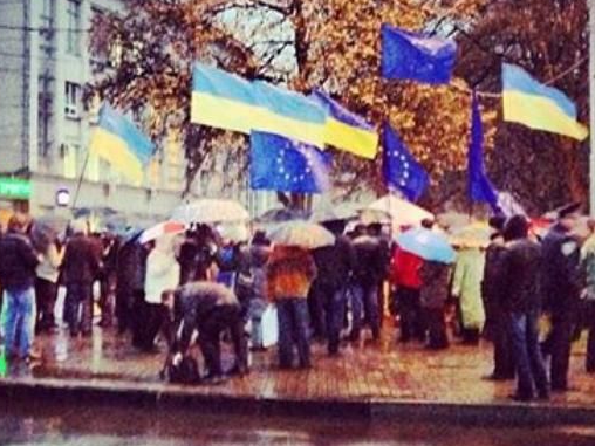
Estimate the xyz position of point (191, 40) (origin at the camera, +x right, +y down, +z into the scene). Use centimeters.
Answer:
(-197, -340, 2567)

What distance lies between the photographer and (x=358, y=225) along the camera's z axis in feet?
66.1

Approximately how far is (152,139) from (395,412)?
15.5 metres

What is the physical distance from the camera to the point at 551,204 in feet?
112

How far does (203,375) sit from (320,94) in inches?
279

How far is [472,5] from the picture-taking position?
26.4 metres

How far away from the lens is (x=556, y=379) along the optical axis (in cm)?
1379

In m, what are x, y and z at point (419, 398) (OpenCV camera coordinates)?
(1.14, 1.64, 12.95)

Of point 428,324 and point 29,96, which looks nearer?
point 428,324

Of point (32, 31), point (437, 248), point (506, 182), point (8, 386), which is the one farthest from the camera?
point (32, 31)

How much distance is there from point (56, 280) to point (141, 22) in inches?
326

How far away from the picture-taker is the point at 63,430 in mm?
11847

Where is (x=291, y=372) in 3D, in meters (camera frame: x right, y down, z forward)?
(-0.07, 1.64, 15.17)

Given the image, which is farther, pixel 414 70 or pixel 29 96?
pixel 29 96

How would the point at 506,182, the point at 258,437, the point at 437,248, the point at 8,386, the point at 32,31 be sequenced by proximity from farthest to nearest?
the point at 32,31 → the point at 506,182 → the point at 437,248 → the point at 8,386 → the point at 258,437

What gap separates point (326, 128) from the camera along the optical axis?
63.5 ft

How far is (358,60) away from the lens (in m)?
24.9

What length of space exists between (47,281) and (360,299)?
4.49m

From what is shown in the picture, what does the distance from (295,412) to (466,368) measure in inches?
132

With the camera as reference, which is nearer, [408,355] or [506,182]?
[408,355]

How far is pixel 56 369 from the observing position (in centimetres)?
1513

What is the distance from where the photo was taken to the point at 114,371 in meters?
15.0

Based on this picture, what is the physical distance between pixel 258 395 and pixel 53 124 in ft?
108
